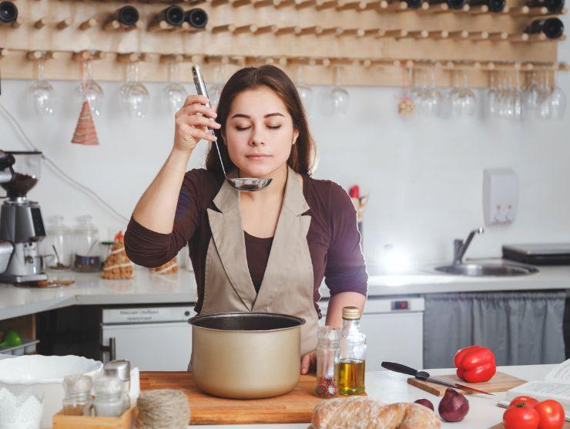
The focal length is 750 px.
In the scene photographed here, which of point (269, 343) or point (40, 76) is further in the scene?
point (40, 76)

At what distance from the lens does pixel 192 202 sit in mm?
1947

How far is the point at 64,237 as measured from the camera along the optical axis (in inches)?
137

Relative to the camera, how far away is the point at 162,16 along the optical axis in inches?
135

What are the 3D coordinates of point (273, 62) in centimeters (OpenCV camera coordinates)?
(-6, -73, 363)

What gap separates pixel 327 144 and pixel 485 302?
3.66 feet

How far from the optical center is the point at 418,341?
126 inches

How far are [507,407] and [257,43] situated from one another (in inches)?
96.7

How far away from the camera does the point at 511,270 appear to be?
3686mm

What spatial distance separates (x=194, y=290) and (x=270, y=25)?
1.28 m

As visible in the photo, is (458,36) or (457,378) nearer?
(457,378)

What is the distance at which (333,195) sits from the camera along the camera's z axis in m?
2.05

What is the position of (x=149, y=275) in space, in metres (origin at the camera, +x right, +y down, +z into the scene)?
(-0.60, 0.27, 3.36)

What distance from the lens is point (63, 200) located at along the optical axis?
3518mm

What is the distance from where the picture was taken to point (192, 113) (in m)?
1.67

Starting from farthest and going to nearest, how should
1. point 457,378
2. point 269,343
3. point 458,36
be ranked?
point 458,36 > point 457,378 > point 269,343

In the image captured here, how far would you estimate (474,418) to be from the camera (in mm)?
1503

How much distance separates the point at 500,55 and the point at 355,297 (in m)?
2.42

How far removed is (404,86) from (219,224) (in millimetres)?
2153

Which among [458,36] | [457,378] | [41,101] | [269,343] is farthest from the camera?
[458,36]

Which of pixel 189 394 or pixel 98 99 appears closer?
pixel 189 394

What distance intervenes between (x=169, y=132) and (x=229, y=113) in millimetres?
1749

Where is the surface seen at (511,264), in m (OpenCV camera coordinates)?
(1.14, 0.25, 3.78)
